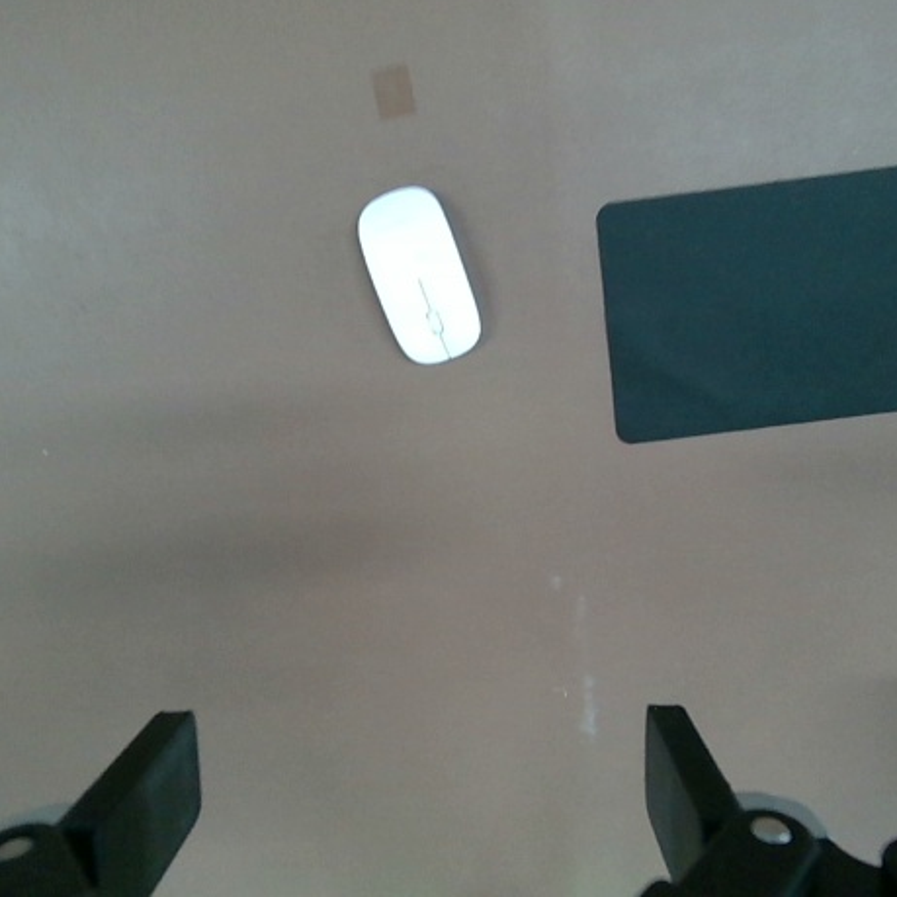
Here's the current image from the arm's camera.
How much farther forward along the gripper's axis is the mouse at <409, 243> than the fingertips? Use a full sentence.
Moving straight along its axis, the tool tip reaches the level of the mouse at <409, 243> after 338 mm.

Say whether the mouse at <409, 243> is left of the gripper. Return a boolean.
True

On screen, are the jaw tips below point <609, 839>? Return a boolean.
False.

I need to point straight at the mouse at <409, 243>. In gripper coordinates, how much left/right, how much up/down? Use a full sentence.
To center the mouse at <409, 243> on the tool axis, the gripper moves 31 mm left and 157 mm up.

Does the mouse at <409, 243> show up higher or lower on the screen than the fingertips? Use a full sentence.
The mouse at <409, 243> is higher in the photo.

